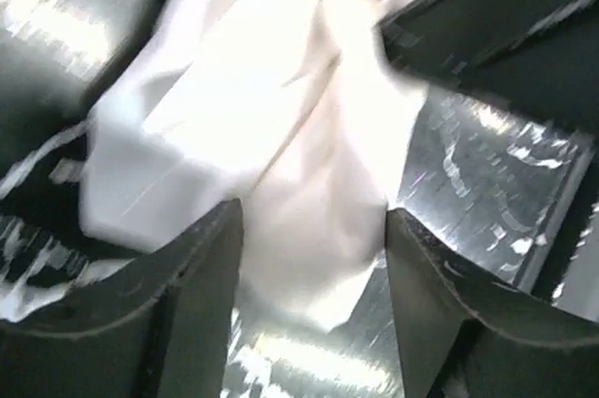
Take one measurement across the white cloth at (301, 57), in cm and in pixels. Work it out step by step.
Actual span ≈ 7.9 cm
Opposite edges: (168, 3), (419, 106)
Span in the image = √((419 - 168)² + (106 - 3)²) = 271 px
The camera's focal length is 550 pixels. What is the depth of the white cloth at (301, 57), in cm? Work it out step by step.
Distance from the camera = focal length × actual span / span in the image = 550 × 7.9 / 271 = 16.0 cm
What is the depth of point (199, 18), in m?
0.136
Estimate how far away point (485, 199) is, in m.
0.230
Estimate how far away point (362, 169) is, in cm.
15.4
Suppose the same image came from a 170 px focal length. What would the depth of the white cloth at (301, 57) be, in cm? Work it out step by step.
Distance from the camera = focal length × actual span / span in the image = 170 × 7.9 / 271 = 5.0 cm
